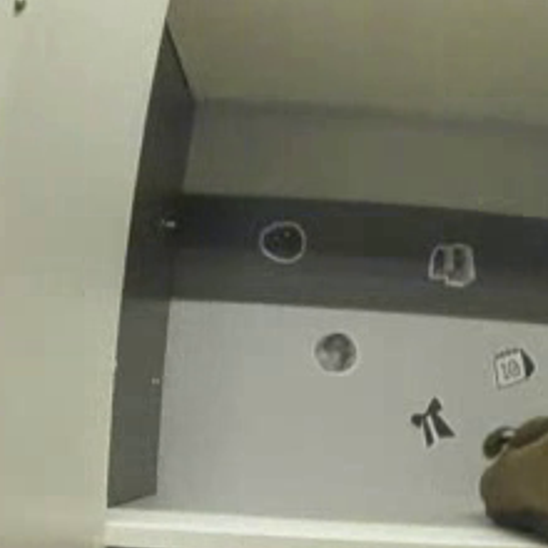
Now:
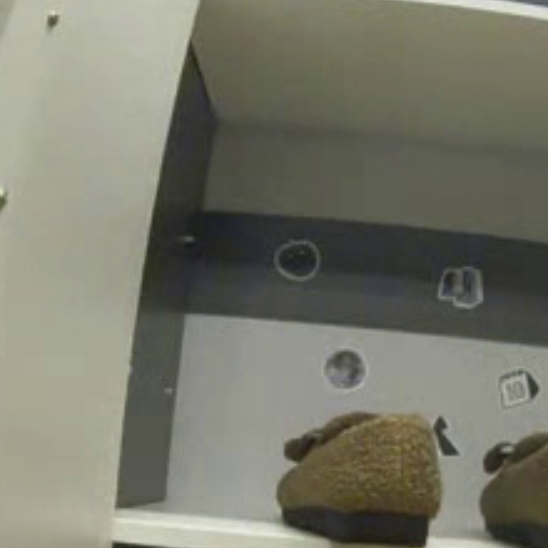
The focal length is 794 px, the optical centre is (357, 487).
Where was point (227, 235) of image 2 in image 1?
[210, 218]
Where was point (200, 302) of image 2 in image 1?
[185, 288]
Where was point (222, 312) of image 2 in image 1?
[208, 298]
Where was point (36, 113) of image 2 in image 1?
[6, 101]
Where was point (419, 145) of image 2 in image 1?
[404, 123]
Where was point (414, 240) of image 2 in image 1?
[402, 220]
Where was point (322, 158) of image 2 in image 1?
[304, 138]
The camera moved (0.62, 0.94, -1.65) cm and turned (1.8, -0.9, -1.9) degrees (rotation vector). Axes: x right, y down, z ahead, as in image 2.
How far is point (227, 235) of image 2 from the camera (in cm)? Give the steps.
In image 1: (210, 218)
Lens distortion: too large to triangulate
Depth ≈ 73.2 cm
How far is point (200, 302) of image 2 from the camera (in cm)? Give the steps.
In image 1: (185, 288)
Lens distortion: too large to triangulate
Depth ≈ 73.6 cm
